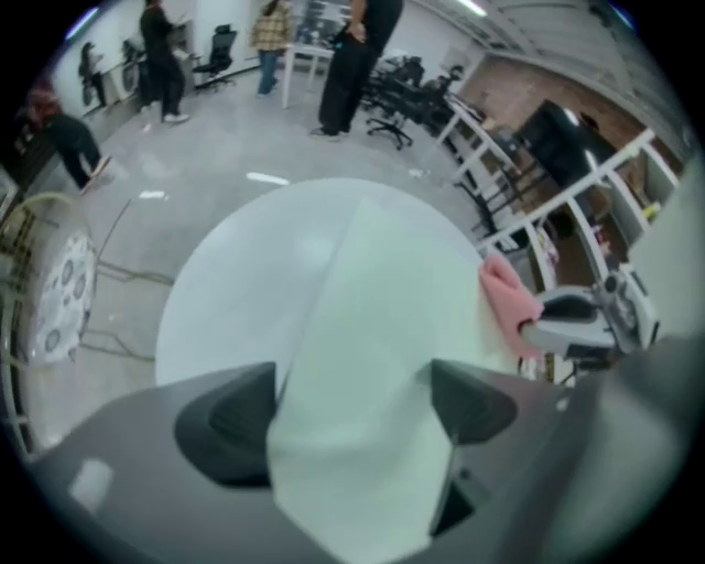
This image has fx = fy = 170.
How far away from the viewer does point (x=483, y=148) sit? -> 1307 mm
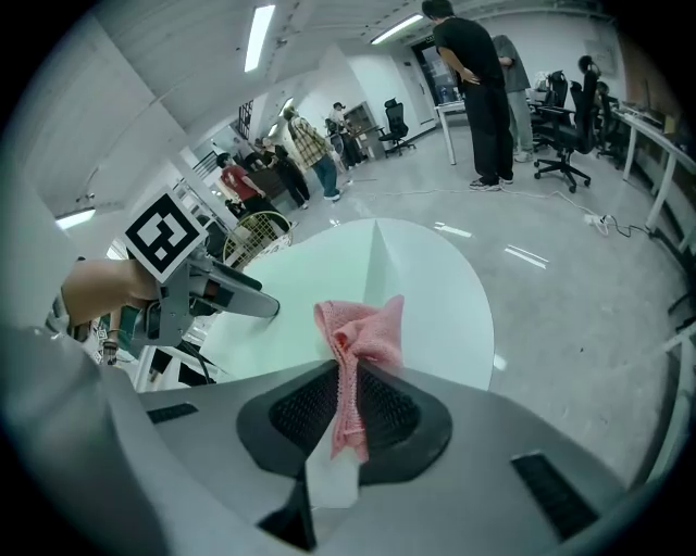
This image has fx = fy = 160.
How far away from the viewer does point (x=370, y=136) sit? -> 2828 mm
